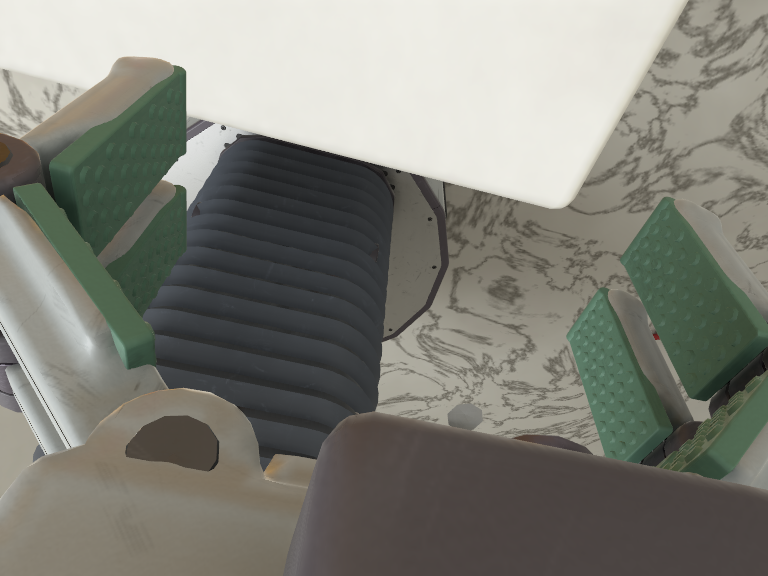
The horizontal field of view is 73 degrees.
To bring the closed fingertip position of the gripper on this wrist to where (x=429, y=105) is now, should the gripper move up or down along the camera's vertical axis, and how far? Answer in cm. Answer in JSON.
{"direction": "up", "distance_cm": 10.2}

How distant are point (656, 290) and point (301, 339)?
0.46m

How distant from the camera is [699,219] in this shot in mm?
117

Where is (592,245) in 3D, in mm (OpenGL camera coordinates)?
(508, 103, -1274)

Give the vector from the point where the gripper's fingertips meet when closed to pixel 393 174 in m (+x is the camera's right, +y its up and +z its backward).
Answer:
(0.010, 0.176, -0.756)

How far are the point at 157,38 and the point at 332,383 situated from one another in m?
0.34

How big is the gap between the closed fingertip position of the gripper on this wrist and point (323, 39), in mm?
231

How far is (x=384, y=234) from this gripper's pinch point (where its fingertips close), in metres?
0.67

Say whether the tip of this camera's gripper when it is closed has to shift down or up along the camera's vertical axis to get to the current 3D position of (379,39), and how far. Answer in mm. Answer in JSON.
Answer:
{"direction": "up", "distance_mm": 133}

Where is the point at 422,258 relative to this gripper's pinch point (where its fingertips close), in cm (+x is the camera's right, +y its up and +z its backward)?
(6.8, 4.0, -86.9)

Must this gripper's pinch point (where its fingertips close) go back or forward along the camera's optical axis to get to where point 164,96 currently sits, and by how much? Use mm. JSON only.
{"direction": "back", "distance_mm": 30}

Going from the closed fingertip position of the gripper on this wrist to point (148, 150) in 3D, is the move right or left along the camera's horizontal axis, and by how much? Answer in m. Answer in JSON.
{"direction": "left", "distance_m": 0.052}

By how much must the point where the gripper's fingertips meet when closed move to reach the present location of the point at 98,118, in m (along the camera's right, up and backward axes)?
(-0.054, 0.012, 0.047)

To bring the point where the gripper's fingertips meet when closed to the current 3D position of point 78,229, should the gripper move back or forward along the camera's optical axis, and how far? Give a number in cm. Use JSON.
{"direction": "back", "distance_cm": 5.0}

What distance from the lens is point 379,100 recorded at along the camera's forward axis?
0.34 m

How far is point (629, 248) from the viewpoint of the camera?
0.13 m

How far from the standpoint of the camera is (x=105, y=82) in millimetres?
99

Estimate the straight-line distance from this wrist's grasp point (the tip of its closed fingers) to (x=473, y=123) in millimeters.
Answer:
237

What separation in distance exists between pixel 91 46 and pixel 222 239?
1.093ft

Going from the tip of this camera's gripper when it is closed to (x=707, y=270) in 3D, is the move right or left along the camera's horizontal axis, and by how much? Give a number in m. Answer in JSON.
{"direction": "right", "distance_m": 0.060}
